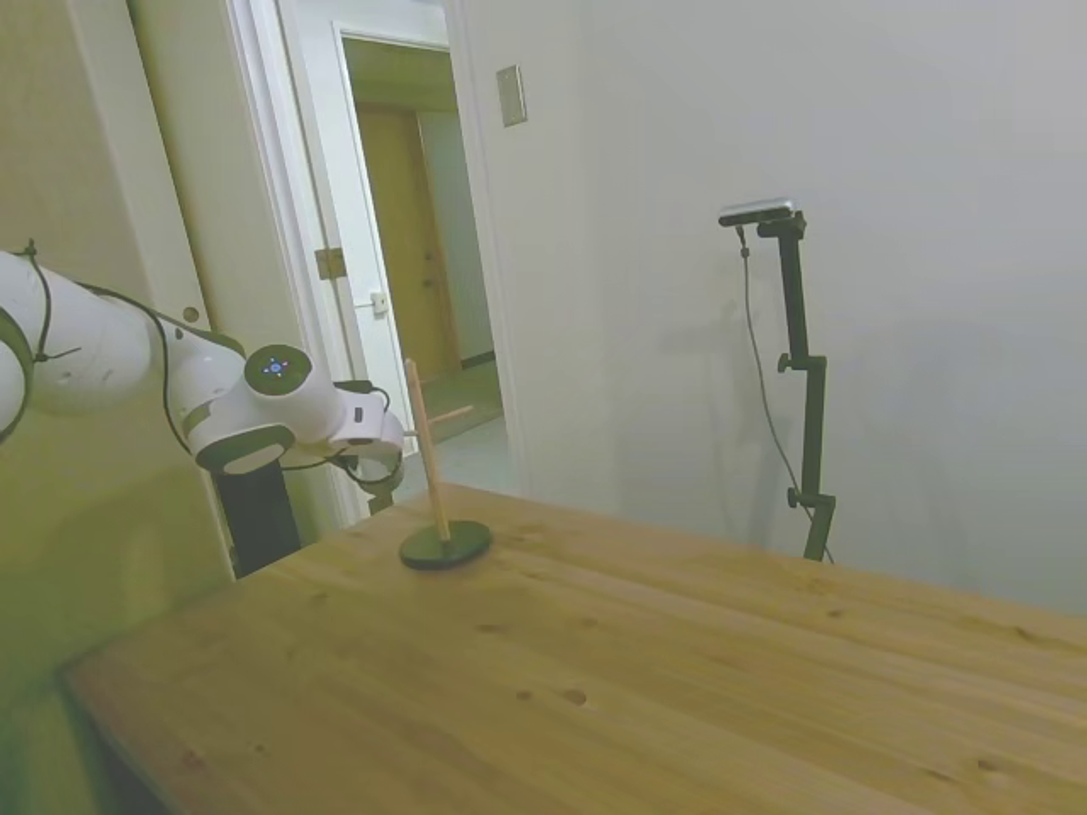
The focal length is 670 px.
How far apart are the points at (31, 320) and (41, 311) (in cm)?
1.0
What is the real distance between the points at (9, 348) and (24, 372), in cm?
1.9
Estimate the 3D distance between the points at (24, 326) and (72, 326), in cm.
3.6
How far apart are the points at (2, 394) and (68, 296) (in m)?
0.149
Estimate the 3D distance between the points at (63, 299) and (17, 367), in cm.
11.6
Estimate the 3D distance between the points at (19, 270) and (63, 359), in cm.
7.1
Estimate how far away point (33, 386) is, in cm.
52.1
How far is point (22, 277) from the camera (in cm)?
49.5
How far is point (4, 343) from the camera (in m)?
0.420
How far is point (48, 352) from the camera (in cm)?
51.2
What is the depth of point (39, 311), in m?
0.501
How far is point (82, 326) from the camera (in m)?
0.534
